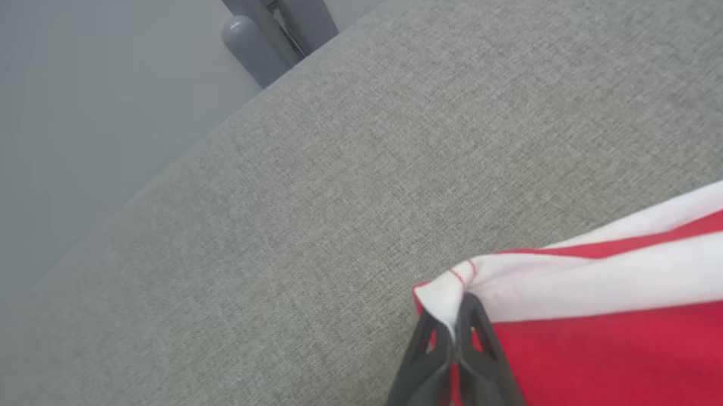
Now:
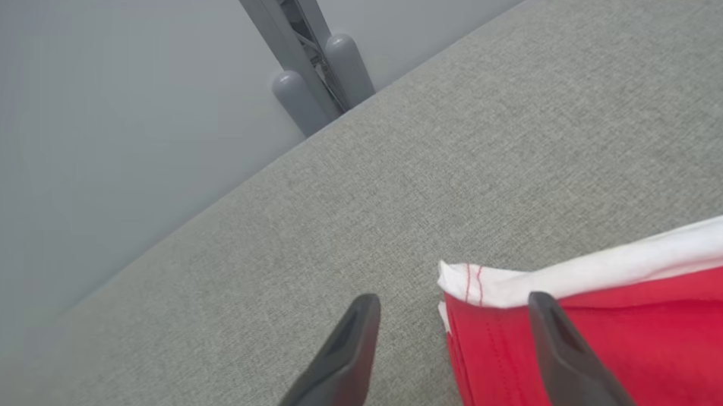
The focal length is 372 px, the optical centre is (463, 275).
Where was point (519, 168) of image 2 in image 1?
[510, 121]
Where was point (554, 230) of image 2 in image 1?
[553, 195]
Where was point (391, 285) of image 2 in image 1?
[363, 269]
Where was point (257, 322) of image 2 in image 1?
[210, 317]
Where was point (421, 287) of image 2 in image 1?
[399, 270]
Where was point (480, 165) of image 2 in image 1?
[462, 118]
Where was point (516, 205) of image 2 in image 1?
[507, 165]
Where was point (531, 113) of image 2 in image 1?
[521, 52]
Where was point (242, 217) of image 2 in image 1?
[185, 193]
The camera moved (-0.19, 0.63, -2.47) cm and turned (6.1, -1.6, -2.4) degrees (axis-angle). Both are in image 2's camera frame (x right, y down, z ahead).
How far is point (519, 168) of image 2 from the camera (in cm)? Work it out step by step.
Match in image 1: (510, 121)
Lens distortion: small
Corrected for the turn = (510, 121) rotated by (-6.1, 1.6, 2.4) degrees = (524, 167)
Parallax in x = 524 - 519 = 5 px, too small to triangulate
Depth ≈ 17.9 cm
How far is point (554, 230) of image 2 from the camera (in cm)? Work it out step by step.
Match in image 1: (553, 195)
Lens distortion: small
Corrected for the turn = (553, 195) rotated by (-6.1, 1.6, 2.4) degrees = (565, 239)
Parallax in x = 565 - 554 = 11 px
Pixels from centre = 565 - 463 = 102 px
Depth = (focal length * move right - pixels from centre * move ahead) / parallax = (372 * (-0.19) - 102 * (-2.47)) / 11 = (-70.68 - (-251.94)) / 11 = 181.26 / 11 = 16.5 cm
